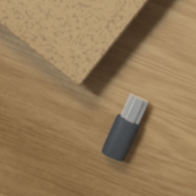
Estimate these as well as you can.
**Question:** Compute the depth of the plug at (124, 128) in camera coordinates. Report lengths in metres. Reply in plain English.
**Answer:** The z-distance from the camera to the plug at (124, 128) is 0.195 m.

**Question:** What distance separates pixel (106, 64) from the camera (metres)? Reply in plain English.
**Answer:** The distance from the camera to pixel (106, 64) is 0.202 m.

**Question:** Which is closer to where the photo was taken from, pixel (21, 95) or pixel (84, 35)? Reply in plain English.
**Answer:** Of pixel (21, 95) and pixel (84, 35), the lower depth value goes to pixel (84, 35).

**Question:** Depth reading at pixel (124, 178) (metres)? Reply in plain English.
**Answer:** From the lens, pixel (124, 178) is about 0.214 m away.

